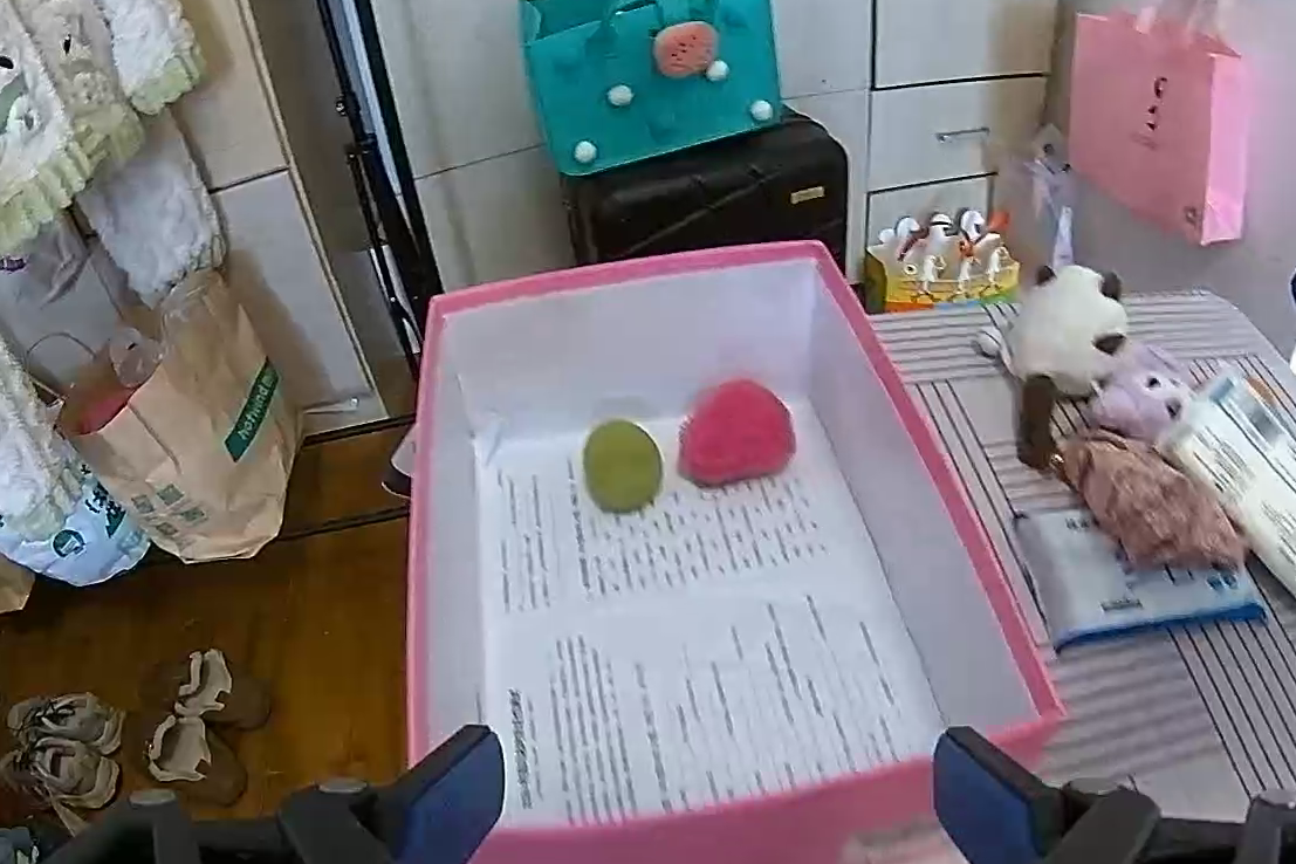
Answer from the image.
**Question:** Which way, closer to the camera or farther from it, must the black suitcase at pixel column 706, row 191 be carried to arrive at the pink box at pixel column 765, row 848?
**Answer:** closer

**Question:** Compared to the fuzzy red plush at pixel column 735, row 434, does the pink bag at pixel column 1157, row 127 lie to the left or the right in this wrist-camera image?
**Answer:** right

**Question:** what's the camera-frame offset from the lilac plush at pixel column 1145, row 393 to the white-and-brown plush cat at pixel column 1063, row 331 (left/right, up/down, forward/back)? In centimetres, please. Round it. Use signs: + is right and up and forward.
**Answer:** (-4, +4, +2)

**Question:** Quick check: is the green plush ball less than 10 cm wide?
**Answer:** yes

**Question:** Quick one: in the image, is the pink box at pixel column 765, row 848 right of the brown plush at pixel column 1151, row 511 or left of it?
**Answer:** left

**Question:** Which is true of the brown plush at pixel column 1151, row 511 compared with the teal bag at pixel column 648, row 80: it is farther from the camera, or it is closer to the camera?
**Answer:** closer

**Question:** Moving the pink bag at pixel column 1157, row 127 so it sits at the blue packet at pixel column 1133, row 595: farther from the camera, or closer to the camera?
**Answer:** closer

